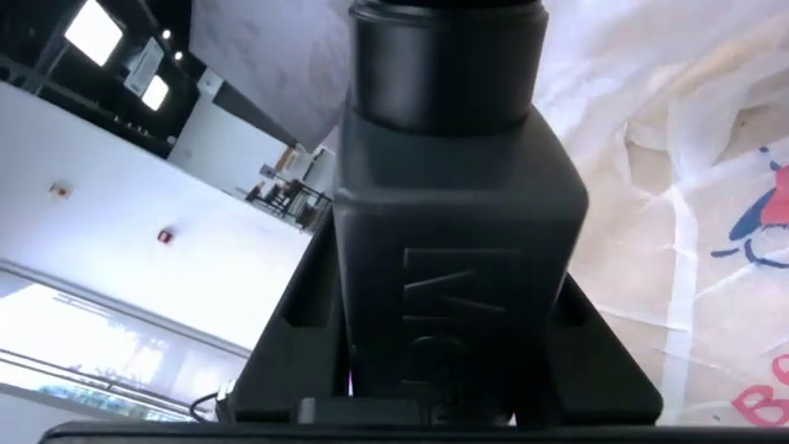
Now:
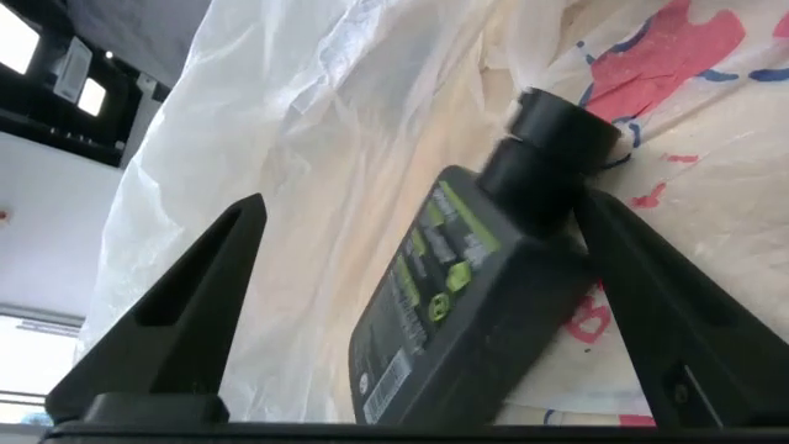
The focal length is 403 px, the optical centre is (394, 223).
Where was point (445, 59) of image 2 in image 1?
[591, 130]
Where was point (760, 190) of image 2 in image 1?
out of view
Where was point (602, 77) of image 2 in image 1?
[783, 180]
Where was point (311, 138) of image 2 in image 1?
hidden
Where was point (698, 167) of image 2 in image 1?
out of view
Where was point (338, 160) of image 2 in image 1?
hidden
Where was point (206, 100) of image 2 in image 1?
hidden
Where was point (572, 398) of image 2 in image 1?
out of view
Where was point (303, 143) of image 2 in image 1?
hidden
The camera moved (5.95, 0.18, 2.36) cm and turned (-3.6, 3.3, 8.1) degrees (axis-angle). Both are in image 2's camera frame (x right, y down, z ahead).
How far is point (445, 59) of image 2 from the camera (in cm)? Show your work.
In image 1: (591, 130)
Lens distortion: small
Without the rotation = (591, 130) rotated by (3.6, -3.3, -8.1) degrees = (550, 80)
Disparity in x = 550 - 445 = 105 px
Pixels from centre = 550 - 394 = 156 px
Depth = (focal length × move right - pixels from centre × move ahead) / disparity = (403 × 5.95 - 156 × 2.36) / 105 = (2397.85 - 368.16) / 105 = 2029.69 / 105 = 19.3 cm
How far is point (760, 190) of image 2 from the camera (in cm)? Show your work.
In image 1: out of view, so can't triangulate
Depth by eye ≈ 8.0 cm
